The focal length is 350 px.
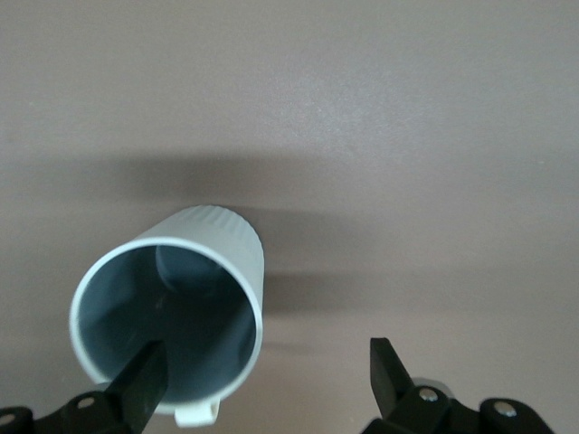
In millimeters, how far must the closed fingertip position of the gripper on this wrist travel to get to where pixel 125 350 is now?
71

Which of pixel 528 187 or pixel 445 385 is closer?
pixel 528 187

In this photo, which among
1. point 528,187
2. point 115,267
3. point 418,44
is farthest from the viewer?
point 528,187

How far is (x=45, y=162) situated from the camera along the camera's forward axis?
22.7cm

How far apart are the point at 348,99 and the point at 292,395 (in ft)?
0.732

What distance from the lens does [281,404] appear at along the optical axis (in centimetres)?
27.4

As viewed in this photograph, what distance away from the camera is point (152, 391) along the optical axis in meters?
0.134

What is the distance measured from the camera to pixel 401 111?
0.227m

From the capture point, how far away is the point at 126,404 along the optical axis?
0.114 meters

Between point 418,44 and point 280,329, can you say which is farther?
point 280,329

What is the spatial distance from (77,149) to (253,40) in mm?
134

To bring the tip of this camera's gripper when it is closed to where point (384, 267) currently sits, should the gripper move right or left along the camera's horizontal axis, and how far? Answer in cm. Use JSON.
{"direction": "right", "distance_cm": 7.7}

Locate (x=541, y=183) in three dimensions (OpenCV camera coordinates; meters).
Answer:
(0.173, -0.024, 0.240)

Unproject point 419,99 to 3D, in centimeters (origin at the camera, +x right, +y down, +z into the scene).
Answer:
(8.2, -7.7, 22.5)

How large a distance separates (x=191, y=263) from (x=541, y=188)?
0.248 m

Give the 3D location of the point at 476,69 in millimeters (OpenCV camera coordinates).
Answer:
(118, -96, 222)

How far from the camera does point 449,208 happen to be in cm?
24.2

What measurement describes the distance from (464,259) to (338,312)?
0.323 ft

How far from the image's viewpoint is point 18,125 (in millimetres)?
222

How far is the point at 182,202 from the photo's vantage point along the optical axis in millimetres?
236

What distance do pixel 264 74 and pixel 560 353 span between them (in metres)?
0.305

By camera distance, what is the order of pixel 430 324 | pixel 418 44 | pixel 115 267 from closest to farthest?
pixel 115 267 < pixel 418 44 < pixel 430 324

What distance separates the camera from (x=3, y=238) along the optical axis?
0.238 meters

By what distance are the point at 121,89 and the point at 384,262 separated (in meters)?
0.209

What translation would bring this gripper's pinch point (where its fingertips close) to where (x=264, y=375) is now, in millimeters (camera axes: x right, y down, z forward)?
(-10, 61, 104)

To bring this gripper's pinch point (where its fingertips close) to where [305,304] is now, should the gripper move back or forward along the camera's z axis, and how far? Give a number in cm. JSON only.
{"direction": "forward", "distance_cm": 9.2}

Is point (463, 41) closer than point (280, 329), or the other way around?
point (463, 41)
